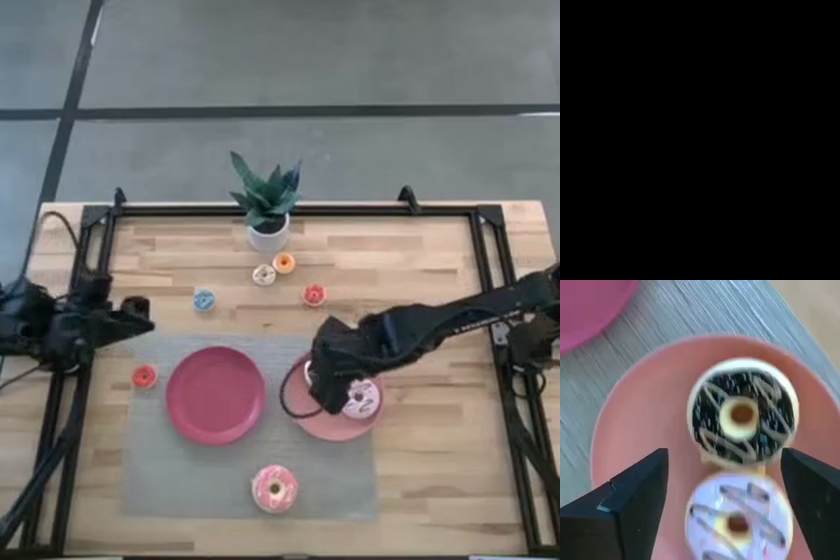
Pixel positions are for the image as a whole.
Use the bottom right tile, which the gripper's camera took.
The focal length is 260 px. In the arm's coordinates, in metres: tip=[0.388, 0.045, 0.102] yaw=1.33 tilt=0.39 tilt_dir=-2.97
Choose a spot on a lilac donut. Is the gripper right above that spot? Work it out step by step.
Lilac donut: at (738, 521)
Spot straight below the gripper: (738, 446)
Error right in the image ~ 0.000 m
Error up in the image ~ -0.054 m
Image right, in the arm's axes = (cos(yaw), sin(yaw)) = (cos(1.33), sin(1.33)) = (0.238, 0.971)
Image up, in the arm's axes = (-sin(yaw), cos(yaw)) = (-0.971, 0.238)
Move = error right * image right + error up * image up = 0.000 * (0.238, 0.971) + (-0.054) * (-0.971, 0.238) = (0.052, -0.013) m
Target = tip + move = (0.388, 0.045) + (0.052, -0.013) = (0.440, 0.032) m
Distance to move = sqrt(0.052**2 + (-0.013)**2) = 0.054 m
Lined up (within 0.02 m)? 0.054 >= 0.02, so no
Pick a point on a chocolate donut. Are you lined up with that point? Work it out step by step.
Chocolate donut: at (743, 420)
Spot straight below the gripper: (738, 446)
Error right in the image ~ 0.003 m
Error up in the image ~ 0.018 m
Image right, in the arm's axes = (cos(yaw), sin(yaw)) = (cos(1.33), sin(1.33)) = (0.238, 0.971)
Image up, in the arm's axes = (-sin(yaw), cos(yaw)) = (-0.971, 0.238)
Move = error right * image right + error up * image up = 0.003 * (0.238, 0.971) + 0.018 * (-0.971, 0.238) = (-0.017, 0.007) m
Target = tip + move = (0.388, 0.045) + (-0.017, 0.007) = (0.371, 0.052) m
Distance to move = sqrt((-0.017)**2 + 0.007**2) = 0.018 m
Lined up (within 0.02 m)? 0.018 < 0.02, so yes
